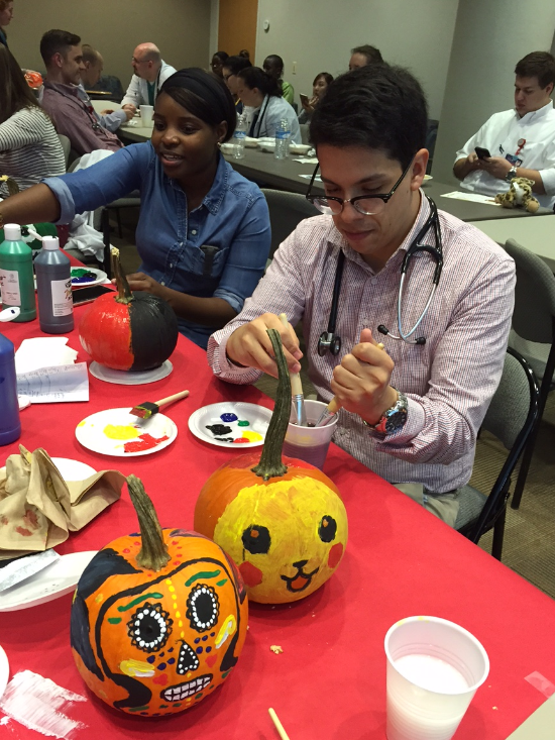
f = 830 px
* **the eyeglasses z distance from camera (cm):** 118.7
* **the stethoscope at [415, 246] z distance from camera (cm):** 126.6
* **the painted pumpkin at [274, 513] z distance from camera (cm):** 87.2
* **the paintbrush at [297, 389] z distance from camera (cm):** 108.9
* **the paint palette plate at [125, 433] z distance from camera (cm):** 116.4
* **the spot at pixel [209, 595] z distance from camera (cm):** 79.1
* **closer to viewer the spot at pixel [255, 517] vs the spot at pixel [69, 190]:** spot at pixel [255, 517]
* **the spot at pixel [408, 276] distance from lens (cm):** 128.3
